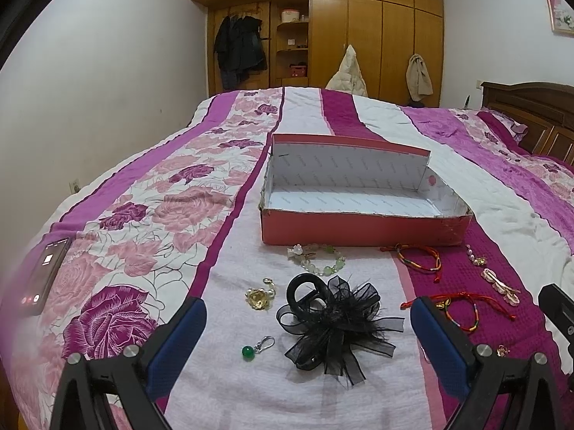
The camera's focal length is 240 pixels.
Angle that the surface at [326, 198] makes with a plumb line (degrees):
87
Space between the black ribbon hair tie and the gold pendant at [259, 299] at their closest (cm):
1.1
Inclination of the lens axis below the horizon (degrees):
33
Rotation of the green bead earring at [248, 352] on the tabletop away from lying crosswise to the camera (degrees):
40
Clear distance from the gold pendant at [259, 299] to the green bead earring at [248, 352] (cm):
3.0
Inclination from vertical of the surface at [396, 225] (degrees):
2
